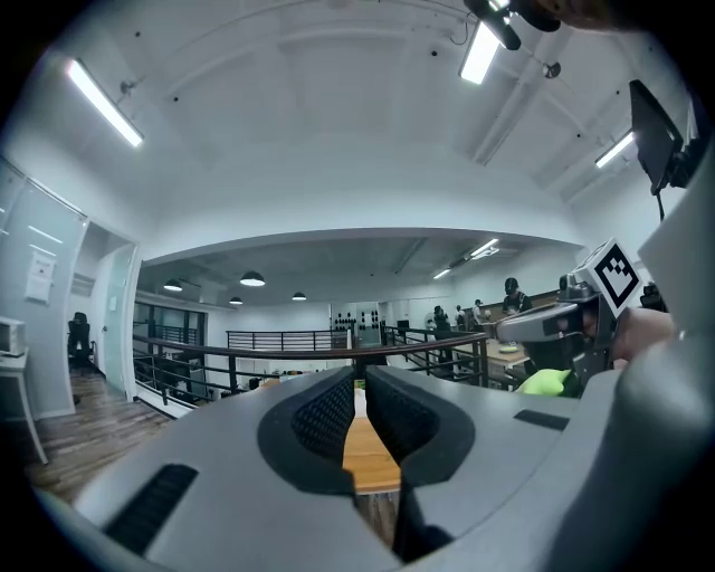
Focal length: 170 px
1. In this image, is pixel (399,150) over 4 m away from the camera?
no
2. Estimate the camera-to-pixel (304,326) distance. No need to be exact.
about 7.1 m
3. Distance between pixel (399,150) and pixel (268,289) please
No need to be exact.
about 7.1 m
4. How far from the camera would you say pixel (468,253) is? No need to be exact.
about 4.5 m
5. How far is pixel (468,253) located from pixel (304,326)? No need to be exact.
about 6.8 m
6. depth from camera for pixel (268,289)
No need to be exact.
about 7.0 m
